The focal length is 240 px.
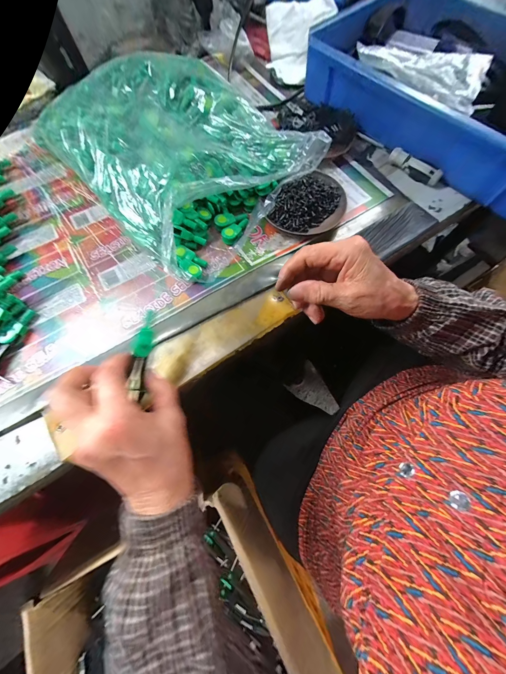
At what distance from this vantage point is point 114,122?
305mm

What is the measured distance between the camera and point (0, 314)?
26.5cm

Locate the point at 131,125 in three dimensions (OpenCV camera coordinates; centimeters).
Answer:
(-15.6, -27.1, 30.9)

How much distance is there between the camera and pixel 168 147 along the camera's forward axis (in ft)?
1.041

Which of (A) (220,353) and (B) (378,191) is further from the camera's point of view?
(B) (378,191)

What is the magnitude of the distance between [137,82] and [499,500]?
577 mm

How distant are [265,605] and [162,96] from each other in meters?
0.673

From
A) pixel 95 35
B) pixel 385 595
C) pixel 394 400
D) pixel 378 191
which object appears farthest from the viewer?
pixel 95 35

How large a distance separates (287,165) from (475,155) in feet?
0.756

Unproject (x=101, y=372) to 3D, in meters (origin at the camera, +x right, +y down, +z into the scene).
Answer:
(-0.115, 0.027, 0.184)

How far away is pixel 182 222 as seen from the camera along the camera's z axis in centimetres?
30.1

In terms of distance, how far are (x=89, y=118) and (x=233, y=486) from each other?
556 mm

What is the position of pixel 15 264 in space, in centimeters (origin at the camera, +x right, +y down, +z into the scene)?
(-30.9, -9.4, 31.3)

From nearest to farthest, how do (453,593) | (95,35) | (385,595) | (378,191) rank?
(453,593)
(385,595)
(378,191)
(95,35)

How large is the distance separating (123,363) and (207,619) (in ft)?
0.622

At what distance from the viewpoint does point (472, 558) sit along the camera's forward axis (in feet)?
0.498

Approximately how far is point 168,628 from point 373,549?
0.160 m

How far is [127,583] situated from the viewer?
0.162 meters

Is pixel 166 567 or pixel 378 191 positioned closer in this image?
pixel 166 567

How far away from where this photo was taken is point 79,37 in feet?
1.476

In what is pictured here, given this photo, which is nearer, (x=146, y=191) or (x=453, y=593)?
(x=453, y=593)

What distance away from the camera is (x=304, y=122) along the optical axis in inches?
15.15

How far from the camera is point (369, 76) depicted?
0.333 meters
